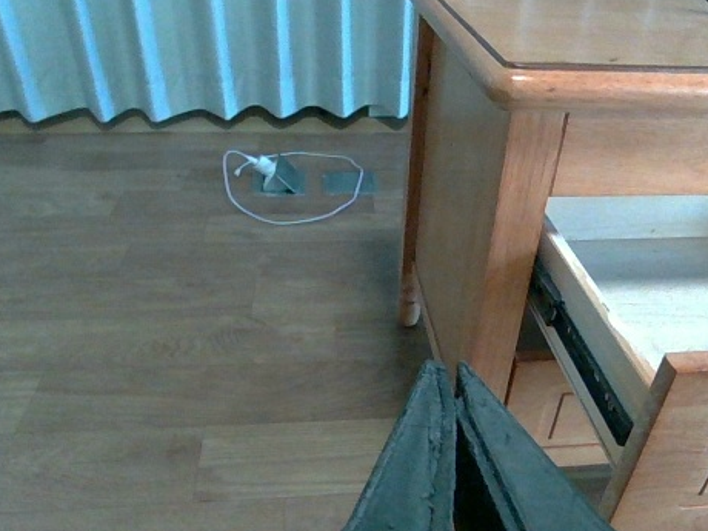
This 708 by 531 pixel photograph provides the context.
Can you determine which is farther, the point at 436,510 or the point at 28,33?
the point at 28,33

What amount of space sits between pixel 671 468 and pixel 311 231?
926 mm

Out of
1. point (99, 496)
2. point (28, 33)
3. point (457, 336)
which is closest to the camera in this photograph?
point (457, 336)

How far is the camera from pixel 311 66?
155.9cm

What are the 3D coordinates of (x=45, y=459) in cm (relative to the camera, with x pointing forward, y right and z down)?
(75.2, -37.3, 23.5)

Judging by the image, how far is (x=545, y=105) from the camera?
371 mm

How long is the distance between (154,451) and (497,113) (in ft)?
1.94

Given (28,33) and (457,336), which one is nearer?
(457,336)

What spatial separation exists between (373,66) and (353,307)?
0.80 meters

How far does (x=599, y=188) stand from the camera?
16.58 inches

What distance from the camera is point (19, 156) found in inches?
58.94

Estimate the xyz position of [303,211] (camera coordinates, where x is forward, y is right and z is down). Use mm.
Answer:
(1260, -101, -110)

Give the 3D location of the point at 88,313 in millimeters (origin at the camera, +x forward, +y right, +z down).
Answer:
(986, -420, 76)

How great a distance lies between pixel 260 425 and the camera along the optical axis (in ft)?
2.60

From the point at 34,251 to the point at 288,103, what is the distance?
72.6 centimetres

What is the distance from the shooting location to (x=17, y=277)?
106.6 cm

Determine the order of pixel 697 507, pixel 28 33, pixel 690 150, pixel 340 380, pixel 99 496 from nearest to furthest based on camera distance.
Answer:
1. pixel 697 507
2. pixel 690 150
3. pixel 99 496
4. pixel 340 380
5. pixel 28 33

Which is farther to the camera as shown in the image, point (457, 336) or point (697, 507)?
point (457, 336)

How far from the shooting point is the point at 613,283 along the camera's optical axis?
532mm

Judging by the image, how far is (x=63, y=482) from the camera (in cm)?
72.4

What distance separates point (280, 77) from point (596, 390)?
1321mm

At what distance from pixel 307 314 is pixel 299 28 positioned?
83.0cm

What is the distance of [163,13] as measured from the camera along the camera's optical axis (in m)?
1.45
